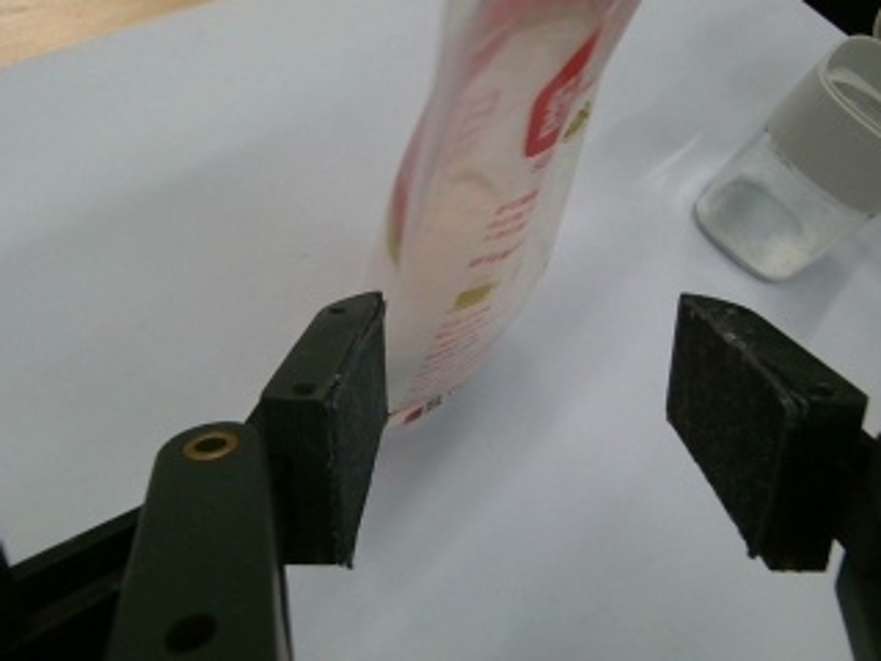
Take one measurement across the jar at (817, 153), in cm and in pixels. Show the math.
Physical size ~ 6.9 cm
Endpoints: (774, 110), (877, 213)
Size in the image = sqrt((877 - 774)**2 + (213 - 110)**2) = 146 px
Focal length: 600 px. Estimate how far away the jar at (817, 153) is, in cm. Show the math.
Depth = focal length * physical size / size in the image = 600 * 6.9 / 146 = 28.4 cm
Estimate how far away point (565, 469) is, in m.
0.257
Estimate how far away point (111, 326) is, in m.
0.233
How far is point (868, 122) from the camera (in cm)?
25.8
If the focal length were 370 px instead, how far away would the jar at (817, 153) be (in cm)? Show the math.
Depth = focal length * physical size / size in the image = 370 * 6.9 / 146 = 17.5 cm
